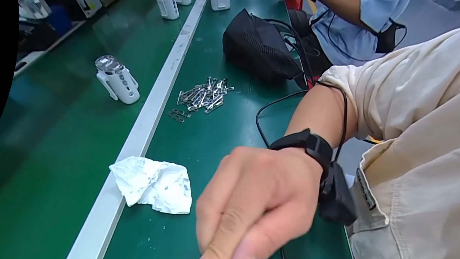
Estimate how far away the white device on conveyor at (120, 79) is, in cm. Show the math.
Endpoints: (100, 56), (133, 103)
Physical span ~ 11.8 cm
Span in pixels = sqrt((133 - 100)**2 + (103 - 56)**2) = 57 px
Focal length ~ 200 px
Depth = focal length * physical span / span in pixels = 200 * 11.8 / 57 = 41.4 cm
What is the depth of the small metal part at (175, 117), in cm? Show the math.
Endpoints: (167, 112), (184, 121)
Physical span ~ 3.7 cm
Span in pixels = sqrt((184 - 167)**2 + (121 - 112)**2) = 19 px
Depth = focal length * physical span / span in pixels = 200 * 3.7 / 19 = 38.9 cm
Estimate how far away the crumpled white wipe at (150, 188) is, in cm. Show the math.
Endpoints: (109, 168), (190, 183)
Physical span ~ 11.7 cm
Span in pixels = sqrt((190 - 109)**2 + (183 - 168)**2) = 82 px
Depth = focal length * physical span / span in pixels = 200 * 11.7 / 82 = 28.5 cm
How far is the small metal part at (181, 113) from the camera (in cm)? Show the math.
Endpoints: (172, 109), (190, 116)
Physical span ~ 3.9 cm
Span in pixels = sqrt((190 - 172)**2 + (116 - 109)**2) = 19 px
Depth = focal length * physical span / span in pixels = 200 * 3.9 / 19 = 41.1 cm
